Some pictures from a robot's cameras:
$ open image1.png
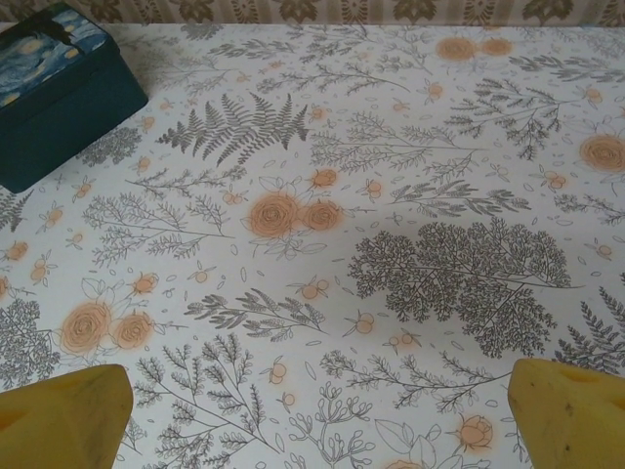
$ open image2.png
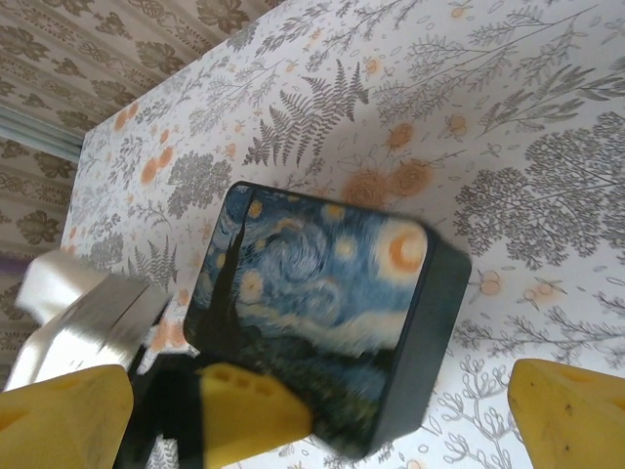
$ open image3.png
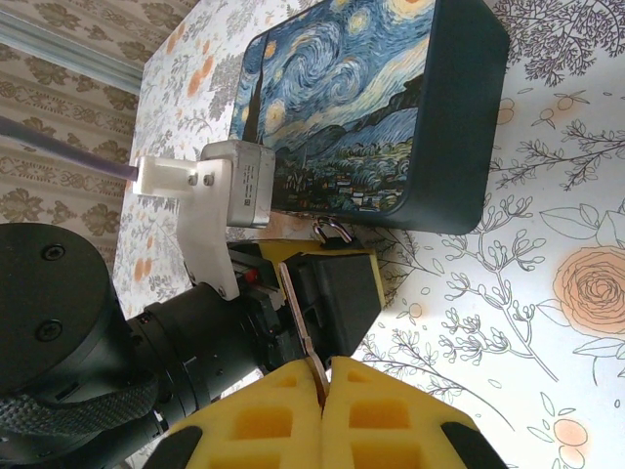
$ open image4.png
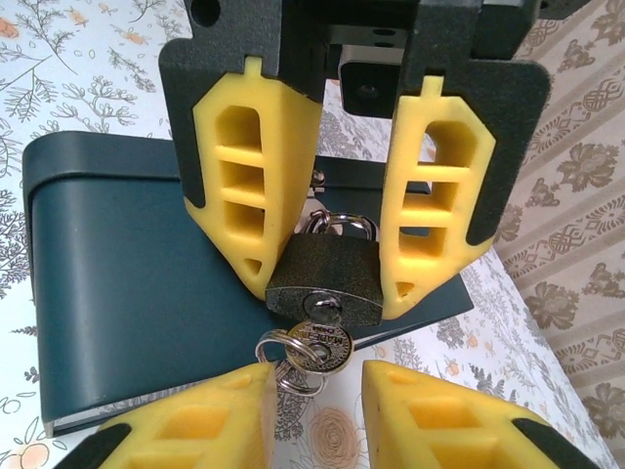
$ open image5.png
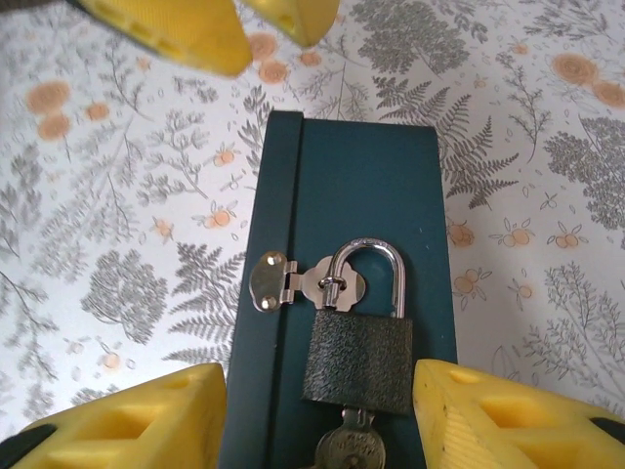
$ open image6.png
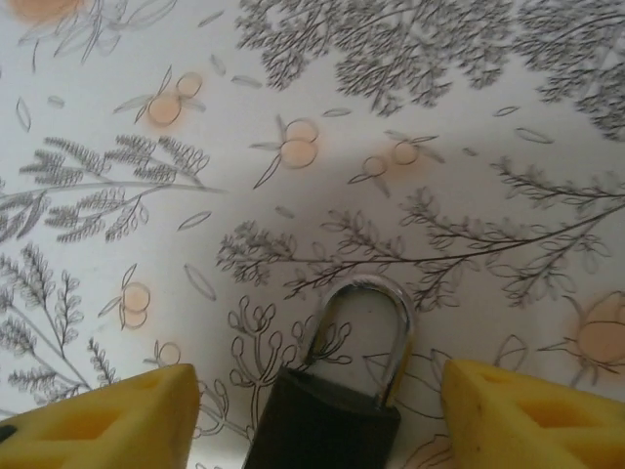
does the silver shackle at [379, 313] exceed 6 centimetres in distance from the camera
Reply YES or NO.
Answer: YES
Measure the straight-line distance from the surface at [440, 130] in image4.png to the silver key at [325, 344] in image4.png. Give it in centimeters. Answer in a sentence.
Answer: A straight line from the surface at [440, 130] in image4.png to the silver key at [325, 344] in image4.png would be 5.7 centimetres long.
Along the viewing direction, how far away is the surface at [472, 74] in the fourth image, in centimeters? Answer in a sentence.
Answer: The surface at [472, 74] in the fourth image has a depth from the camera of 6.6 centimetres.
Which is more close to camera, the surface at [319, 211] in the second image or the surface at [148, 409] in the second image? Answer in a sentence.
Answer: Of the surface at [319, 211] in the second image and the surface at [148, 409] in the second image, the shallower in depth is the surface at [148, 409] in the second image.
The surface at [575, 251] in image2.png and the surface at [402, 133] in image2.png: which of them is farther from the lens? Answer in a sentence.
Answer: Seen from the camera, of the surface at [575, 251] in image2.png and the surface at [402, 133] in image2.png the further one is the surface at [402, 133] in image2.png.
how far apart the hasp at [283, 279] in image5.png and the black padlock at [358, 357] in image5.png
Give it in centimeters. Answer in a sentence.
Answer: The distance of the hasp at [283, 279] in image5.png from the black padlock at [358, 357] in image5.png is about 3.7 centimetres.
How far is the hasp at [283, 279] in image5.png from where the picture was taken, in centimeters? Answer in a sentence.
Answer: The z-distance from the camera to the hasp at [283, 279] in image5.png is 13.3 centimetres.
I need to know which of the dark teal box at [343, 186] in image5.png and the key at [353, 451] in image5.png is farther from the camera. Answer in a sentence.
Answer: Between the dark teal box at [343, 186] in image5.png and the key at [353, 451] in image5.png, the greater distance from the camera belongs to the dark teal box.
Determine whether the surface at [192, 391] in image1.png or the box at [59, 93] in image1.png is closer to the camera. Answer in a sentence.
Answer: Between the surface at [192, 391] in image1.png and the box at [59, 93] in image1.png, the lens is nearest to the surface at [192, 391] in image1.png.
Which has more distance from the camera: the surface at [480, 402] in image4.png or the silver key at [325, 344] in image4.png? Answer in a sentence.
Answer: As for the silver key at [325, 344] in image4.png and the surface at [480, 402] in image4.png, the farther away is the silver key at [325, 344] in image4.png.
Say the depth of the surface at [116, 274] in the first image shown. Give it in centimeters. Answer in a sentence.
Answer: The depth at the surface at [116, 274] in the first image shown is 31.8 centimetres.
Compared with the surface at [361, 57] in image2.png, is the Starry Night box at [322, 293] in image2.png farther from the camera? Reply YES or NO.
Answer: NO
